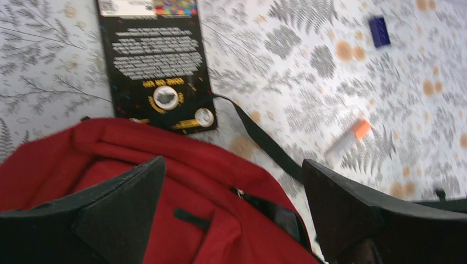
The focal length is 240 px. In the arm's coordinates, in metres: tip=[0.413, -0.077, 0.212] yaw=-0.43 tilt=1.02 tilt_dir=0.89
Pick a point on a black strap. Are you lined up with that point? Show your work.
Black strap: at (180, 114)
Where the gripper would land if lowered vertically: (186, 161)
Error right in the image ≈ -0.005 m
Error up in the image ≈ 0.063 m
Image right, in the arm's axes = (cos(yaw), sin(yaw)) = (cos(-0.43), sin(-0.43)) = (0.909, -0.417)
Image up, in the arm's axes = (-sin(yaw), cos(yaw)) = (0.417, 0.909)
Move = error right * image right + error up * image up = -0.005 * (0.909, -0.417) + 0.063 * (0.417, 0.909) = (0.022, 0.059) m
Target = tip + move = (0.413, -0.077) + (0.022, 0.059) = (0.435, -0.018) m
Length of the move = sqrt(0.022^2 + 0.059^2) = 0.063 m
Lined up (within 0.02 m)? 0.063 >= 0.02, so no
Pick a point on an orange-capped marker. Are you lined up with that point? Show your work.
Orange-capped marker: at (357, 132)
Where the gripper would land if lowered vertically: (186, 161)
Error right in the image ≈ 0.321 m
Error up in the image ≈ 0.053 m
Image right, in the arm's axes = (cos(yaw), sin(yaw)) = (cos(-0.43), sin(-0.43)) = (0.909, -0.417)
Image up, in the arm's axes = (-sin(yaw), cos(yaw)) = (0.417, 0.909)
Move = error right * image right + error up * image up = 0.321 * (0.909, -0.417) + 0.053 * (0.417, 0.909) = (0.314, -0.086) m
Target = tip + move = (0.413, -0.077) + (0.314, -0.086) = (0.727, -0.163) m
Length of the move = sqrt(0.314^2 + (-0.086)^2) = 0.326 m
Lined up (within 0.02 m)? 0.326 >= 0.02, so no
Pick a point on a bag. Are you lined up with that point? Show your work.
Bag: at (227, 220)
Where the gripper would land if lowered vertically: (186, 161)
Error right in the image ≈ 0.043 m
Error up in the image ≈ -0.067 m
Image right, in the arm's axes = (cos(yaw), sin(yaw)) = (cos(-0.43), sin(-0.43)) = (0.909, -0.417)
Image up, in the arm's axes = (-sin(yaw), cos(yaw)) = (0.417, 0.909)
Move = error right * image right + error up * image up = 0.043 * (0.909, -0.417) + (-0.067) * (0.417, 0.909) = (0.011, -0.079) m
Target = tip + move = (0.413, -0.077) + (0.011, -0.079) = (0.424, -0.156) m
Length of the move = sqrt(0.011^2 + (-0.079)^2) = 0.080 m
Lined up (within 0.02 m)? 0.080 >= 0.02, so no
